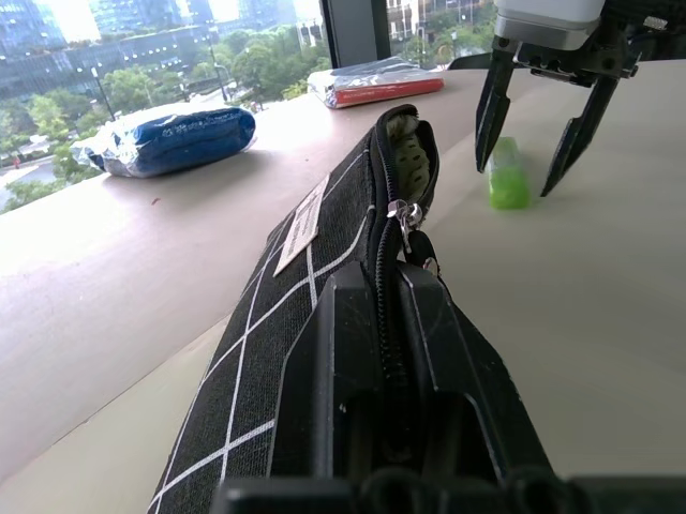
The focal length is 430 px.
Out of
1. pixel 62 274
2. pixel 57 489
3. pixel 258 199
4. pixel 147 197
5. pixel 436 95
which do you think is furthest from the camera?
pixel 436 95

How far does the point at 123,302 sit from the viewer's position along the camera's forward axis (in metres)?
0.257

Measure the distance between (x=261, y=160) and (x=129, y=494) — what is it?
1.231 ft

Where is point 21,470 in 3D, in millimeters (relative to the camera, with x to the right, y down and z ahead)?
(-123, 83, 161)

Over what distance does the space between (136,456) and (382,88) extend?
539mm

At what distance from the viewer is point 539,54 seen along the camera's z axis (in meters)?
0.222

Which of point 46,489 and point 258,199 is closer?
point 46,489

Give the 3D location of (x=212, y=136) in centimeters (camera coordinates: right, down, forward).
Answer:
(-14.1, -13.1, 46.2)

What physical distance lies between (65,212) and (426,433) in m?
0.480

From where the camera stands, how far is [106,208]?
16.50 inches

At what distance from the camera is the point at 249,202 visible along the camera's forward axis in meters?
0.365

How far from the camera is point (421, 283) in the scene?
0.257 ft

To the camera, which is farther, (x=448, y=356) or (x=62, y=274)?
(x=62, y=274)

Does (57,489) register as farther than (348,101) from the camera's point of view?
No

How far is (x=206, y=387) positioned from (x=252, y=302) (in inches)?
1.46

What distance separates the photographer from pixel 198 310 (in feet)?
0.785

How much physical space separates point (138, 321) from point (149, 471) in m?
0.105

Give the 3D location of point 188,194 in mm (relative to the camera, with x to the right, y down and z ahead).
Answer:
(-150, -60, 415)

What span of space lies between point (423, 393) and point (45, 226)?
45.7 centimetres

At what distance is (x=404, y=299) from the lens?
3.04 inches

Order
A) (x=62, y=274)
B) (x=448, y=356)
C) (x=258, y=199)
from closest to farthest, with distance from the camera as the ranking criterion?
(x=448, y=356)
(x=62, y=274)
(x=258, y=199)

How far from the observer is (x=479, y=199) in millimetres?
288

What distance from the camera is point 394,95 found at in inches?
23.19
